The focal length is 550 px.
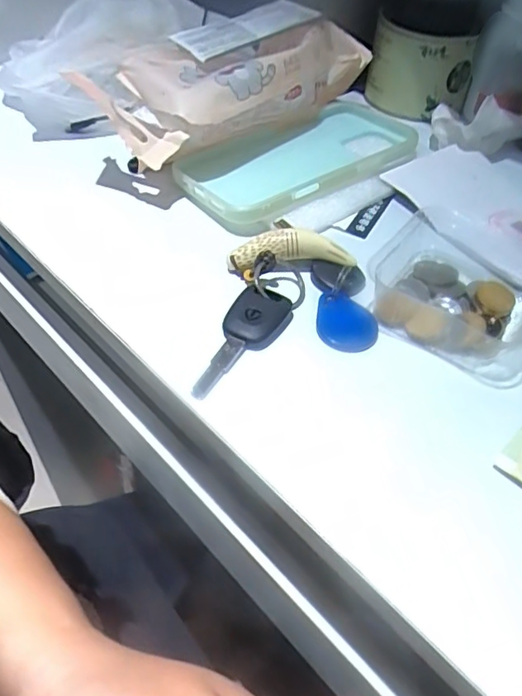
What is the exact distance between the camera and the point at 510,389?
26.4 centimetres

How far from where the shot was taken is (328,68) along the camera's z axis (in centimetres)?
40.1

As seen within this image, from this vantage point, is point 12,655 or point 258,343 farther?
point 258,343

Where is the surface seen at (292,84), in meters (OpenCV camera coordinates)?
(0.022, -0.184, 0.382)

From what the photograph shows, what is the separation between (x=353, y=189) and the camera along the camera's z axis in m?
0.36

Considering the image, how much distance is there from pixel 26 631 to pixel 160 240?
1.235 feet

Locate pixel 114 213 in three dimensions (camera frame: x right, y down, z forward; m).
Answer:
(-0.131, -0.120, 0.488)

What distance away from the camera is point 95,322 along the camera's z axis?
0.29m

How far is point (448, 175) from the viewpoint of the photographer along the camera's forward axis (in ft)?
1.22

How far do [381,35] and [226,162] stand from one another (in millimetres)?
181

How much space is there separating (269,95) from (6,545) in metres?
0.31

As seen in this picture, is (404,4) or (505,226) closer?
(505,226)

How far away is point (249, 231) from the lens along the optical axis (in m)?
0.33

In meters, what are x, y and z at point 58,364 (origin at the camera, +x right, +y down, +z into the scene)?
(-0.152, 0.012, 0.410)

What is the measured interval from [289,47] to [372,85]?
0.435ft

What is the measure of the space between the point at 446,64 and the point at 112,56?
0.25 meters

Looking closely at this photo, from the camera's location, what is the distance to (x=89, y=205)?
0.48m

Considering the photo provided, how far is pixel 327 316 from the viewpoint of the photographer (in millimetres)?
290

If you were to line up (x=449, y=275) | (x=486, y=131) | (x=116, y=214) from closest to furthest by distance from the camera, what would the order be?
(x=449, y=275) → (x=486, y=131) → (x=116, y=214)

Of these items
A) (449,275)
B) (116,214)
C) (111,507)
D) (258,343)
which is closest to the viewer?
(258,343)

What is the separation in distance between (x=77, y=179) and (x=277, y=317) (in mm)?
258

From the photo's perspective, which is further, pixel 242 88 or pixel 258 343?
pixel 242 88

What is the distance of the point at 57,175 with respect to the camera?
0.45m
